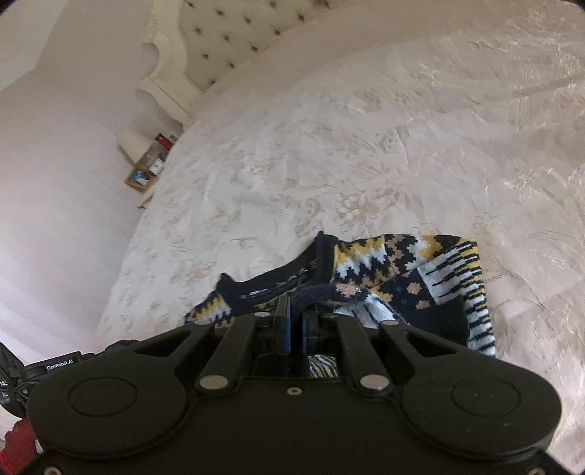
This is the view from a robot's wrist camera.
camera depth of pixel (321, 76)	62.3 centimetres
depth order pixel (316, 117) vs pixel (110, 240) - farther	pixel (110, 240)
deeper of pixel (167, 111) and pixel (344, 124)	pixel (167, 111)
